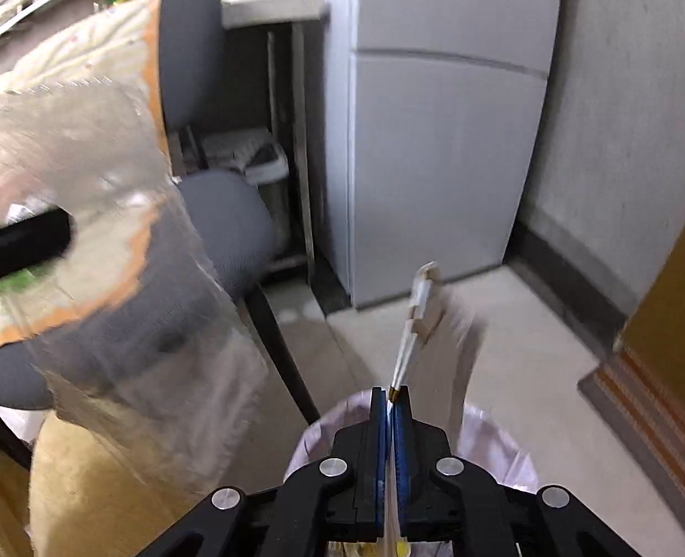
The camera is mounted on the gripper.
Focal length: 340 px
Is the spot at pixel column 548, row 99 nearer to the camera than the spot at pixel column 592, row 65, or the other way round?
Answer: spot at pixel column 592, row 65
what depth is the spot at pixel column 225, row 133 at
Report lengths in inches.
Answer: 35.7
which is nearer, the spot at pixel column 433, row 202 or the spot at pixel column 199, row 186
Answer: spot at pixel column 199, row 186
Tell me if the spot at pixel column 473, row 200 is nearer to the camera than 50 inches. Yes or no?
Answer: yes
Say whether the spot at pixel column 577, row 316 is located less than 20 inches from the camera that shot this. Yes or no?
Answer: no
